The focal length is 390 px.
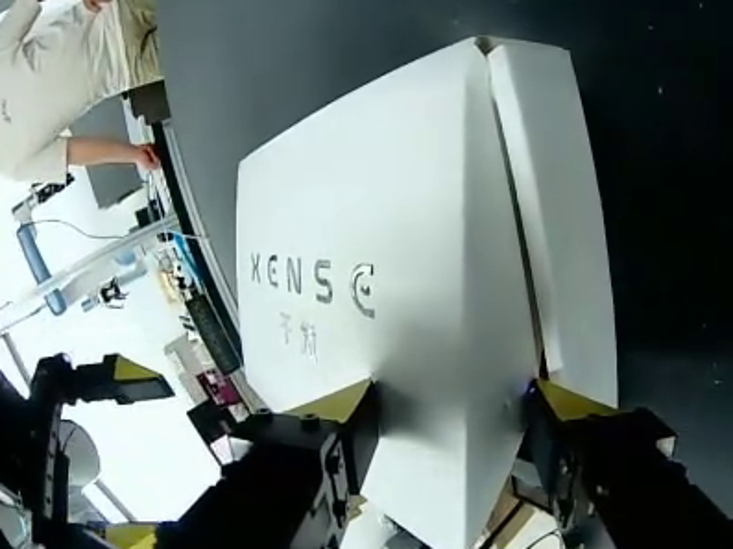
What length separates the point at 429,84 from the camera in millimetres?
86

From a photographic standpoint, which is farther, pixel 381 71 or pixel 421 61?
pixel 381 71

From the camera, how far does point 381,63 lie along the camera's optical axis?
0.15 m

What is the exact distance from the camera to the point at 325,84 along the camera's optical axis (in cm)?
19.3

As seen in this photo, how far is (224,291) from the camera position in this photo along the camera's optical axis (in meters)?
1.29

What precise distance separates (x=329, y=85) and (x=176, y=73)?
465 mm

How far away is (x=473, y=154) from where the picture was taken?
0.268ft

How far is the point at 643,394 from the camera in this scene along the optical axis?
0.12m

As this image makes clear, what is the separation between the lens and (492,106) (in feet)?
0.26

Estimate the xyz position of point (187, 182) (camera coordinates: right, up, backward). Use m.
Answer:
(-0.626, 0.294, -1.206)

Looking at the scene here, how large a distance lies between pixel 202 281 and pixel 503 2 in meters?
1.34

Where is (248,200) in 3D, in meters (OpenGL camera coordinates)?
(-0.068, 0.040, -0.211)

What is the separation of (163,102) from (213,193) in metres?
1.22

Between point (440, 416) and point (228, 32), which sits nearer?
point (440, 416)

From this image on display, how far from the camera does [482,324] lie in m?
0.09

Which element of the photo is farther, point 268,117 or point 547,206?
point 268,117

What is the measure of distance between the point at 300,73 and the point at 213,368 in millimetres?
3218
